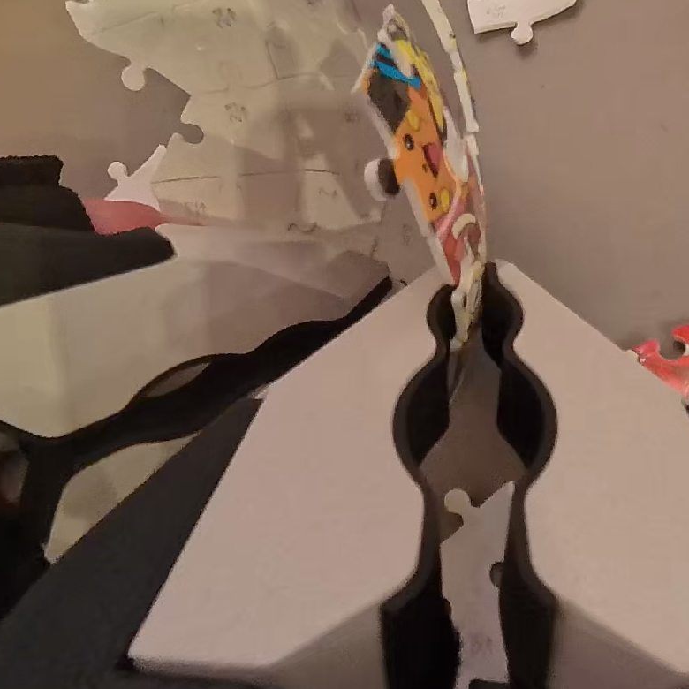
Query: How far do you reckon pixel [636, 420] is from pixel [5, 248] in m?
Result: 0.100 m
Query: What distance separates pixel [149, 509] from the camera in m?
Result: 0.084 m
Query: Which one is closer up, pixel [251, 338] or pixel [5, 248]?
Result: pixel [5, 248]
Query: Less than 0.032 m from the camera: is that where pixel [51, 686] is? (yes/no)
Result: no
